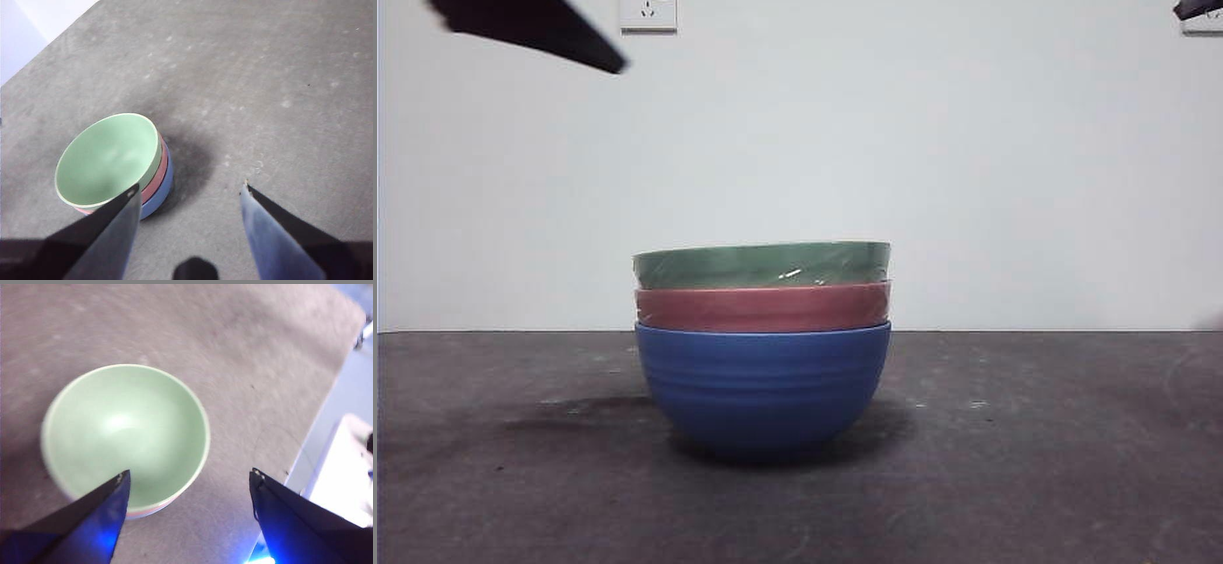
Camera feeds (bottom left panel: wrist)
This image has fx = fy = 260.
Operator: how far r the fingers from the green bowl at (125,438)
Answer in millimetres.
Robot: 232 mm
